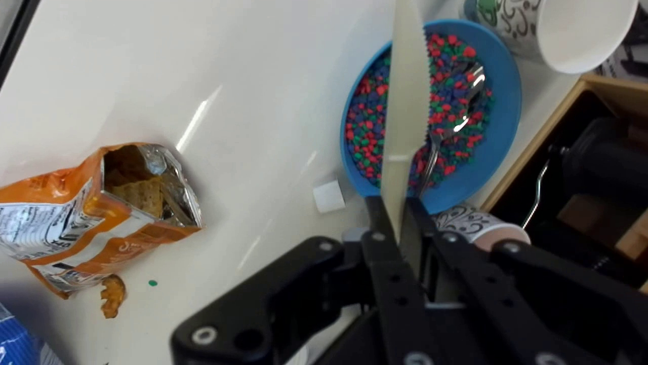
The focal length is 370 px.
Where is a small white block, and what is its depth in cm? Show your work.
Pixel: (329, 197)
Edges: (324, 184), (332, 211)
Size in pixels = √((332 − 324)² + (211 − 184)²) = 28 px
Actual size ≈ 3.0 cm
Depth = focal length × actual size / size in pixels = 370 × 3.0 / 28 = 39.6 cm
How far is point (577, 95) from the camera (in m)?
0.38
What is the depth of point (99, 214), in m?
0.25
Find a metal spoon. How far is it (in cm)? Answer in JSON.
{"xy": [432, 159], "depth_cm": 32.5}
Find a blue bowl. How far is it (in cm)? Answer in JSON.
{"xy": [505, 112], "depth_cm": 32.1}
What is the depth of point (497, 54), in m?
0.29
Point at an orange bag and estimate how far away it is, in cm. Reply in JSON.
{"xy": [95, 218], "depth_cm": 25.5}
